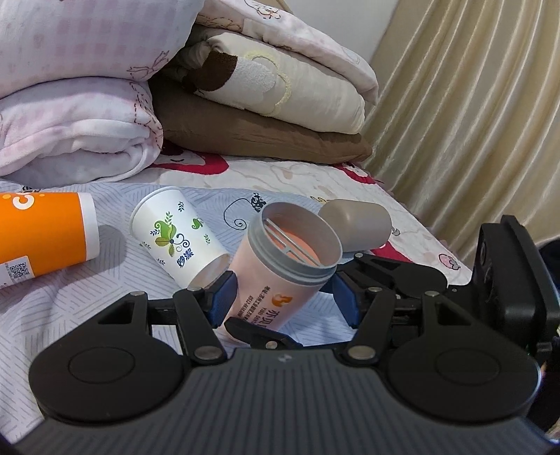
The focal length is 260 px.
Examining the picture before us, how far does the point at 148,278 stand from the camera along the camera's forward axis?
0.680 feet

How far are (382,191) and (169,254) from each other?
0.710 metres

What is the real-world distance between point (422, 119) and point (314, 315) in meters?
1.065

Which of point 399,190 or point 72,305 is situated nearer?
point 72,305

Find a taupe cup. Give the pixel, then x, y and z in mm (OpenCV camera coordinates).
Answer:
(357,221), at (99, 7, 342)

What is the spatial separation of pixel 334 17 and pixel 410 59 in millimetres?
406

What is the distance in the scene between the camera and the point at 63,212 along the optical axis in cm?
14.5

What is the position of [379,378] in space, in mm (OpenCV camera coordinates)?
(22, 38, 49)

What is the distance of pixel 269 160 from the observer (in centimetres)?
60.2

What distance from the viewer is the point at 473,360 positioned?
4.7cm

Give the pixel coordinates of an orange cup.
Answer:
(42, 238)

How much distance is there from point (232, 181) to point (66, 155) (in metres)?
0.285

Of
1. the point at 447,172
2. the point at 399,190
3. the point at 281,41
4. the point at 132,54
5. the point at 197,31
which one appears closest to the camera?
the point at 132,54

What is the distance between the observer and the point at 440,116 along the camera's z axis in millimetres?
909

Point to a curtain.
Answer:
(473, 123)

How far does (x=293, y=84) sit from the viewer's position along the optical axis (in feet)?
1.611

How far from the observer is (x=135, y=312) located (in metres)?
0.077

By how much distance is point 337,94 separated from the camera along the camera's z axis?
58.2 centimetres

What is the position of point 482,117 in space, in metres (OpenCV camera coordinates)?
(0.753, -0.375, 0.719)

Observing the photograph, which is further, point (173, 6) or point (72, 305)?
point (173, 6)
